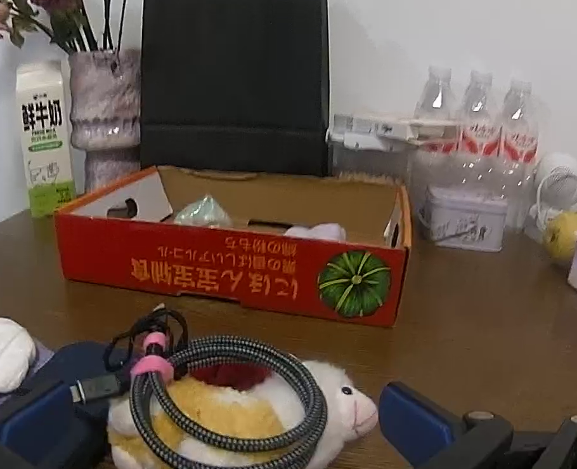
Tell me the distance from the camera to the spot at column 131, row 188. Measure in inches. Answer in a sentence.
From the viewpoint of this photo, the spot at column 131, row 188 is 21.8 inches away.
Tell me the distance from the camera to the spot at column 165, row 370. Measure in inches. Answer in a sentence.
From the viewpoint of this photo, the spot at column 165, row 370 is 8.0 inches away.
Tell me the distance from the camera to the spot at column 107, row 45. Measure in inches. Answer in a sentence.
From the viewpoint of this photo, the spot at column 107, row 45 is 23.1 inches away.
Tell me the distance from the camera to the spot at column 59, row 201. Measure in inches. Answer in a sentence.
From the viewpoint of this photo, the spot at column 59, row 201 is 25.2 inches away.
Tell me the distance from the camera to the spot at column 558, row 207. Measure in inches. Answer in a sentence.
From the viewpoint of this photo, the spot at column 558, row 207 is 23.9 inches away.
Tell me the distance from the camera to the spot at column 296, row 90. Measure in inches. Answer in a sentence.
From the viewpoint of this photo, the spot at column 296, row 90 is 22.5 inches away.
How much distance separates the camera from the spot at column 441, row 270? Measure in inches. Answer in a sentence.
The scene depth at the spot at column 441, row 270 is 19.7 inches.
